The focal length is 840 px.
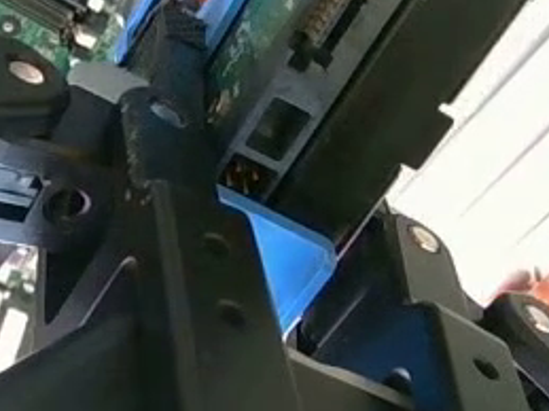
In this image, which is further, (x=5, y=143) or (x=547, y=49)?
(x=547, y=49)

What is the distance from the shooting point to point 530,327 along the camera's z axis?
12.4cm

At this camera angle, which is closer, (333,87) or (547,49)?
(333,87)

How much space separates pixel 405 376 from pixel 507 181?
1.329ft

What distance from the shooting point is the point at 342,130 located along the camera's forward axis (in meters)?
0.122

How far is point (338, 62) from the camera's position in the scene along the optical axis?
116 millimetres

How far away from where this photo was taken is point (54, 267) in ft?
0.364

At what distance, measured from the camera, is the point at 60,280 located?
11.0 cm

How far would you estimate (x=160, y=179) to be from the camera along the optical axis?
105mm

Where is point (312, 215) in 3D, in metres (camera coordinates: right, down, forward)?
(0.006, 0.001, 0.129)

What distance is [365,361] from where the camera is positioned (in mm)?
116

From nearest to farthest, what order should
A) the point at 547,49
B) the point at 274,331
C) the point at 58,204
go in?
the point at 274,331
the point at 58,204
the point at 547,49

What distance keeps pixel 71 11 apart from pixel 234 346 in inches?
13.43

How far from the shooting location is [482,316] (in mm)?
127

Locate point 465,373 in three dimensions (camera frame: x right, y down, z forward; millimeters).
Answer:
(21, 19, 97)

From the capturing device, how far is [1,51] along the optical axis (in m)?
0.109

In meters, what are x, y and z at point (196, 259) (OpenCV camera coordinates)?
(-0.008, 0.006, 0.089)

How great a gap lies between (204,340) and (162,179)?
3.1 cm

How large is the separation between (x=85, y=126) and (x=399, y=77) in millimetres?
44

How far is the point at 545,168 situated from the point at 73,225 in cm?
41.8

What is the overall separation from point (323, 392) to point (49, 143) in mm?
48

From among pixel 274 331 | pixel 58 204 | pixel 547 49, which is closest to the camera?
pixel 274 331
